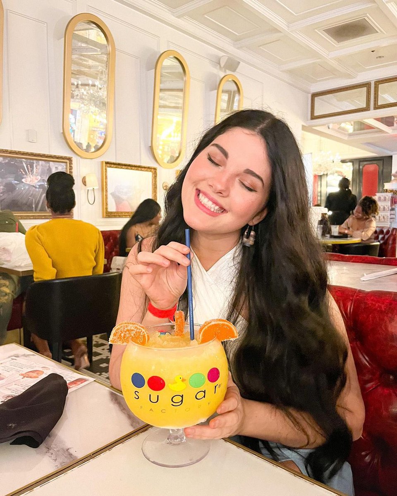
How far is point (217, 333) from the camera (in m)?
0.66
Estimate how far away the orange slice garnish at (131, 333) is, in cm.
65.3
